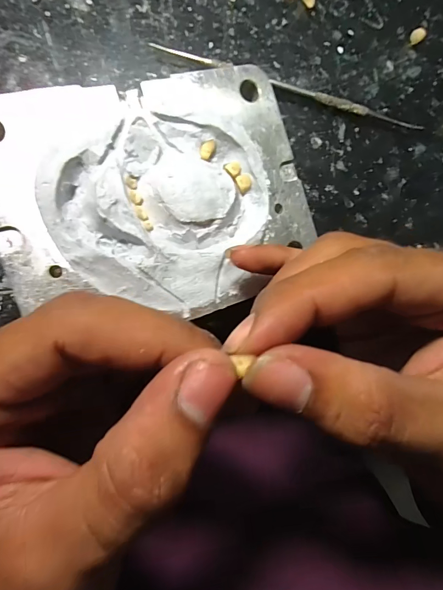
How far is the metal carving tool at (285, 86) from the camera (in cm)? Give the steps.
Edges: (152, 43), (422, 130)
True size across the line of sight ≈ 17.2 cm
Size in pixels = √((422 - 152)² + (130 - 43)²) = 284 px
Focal length ≈ 350 px
Distance from the camera = focal length · true size / size in pixels = 350 · 17.2 / 284 = 21.2 cm
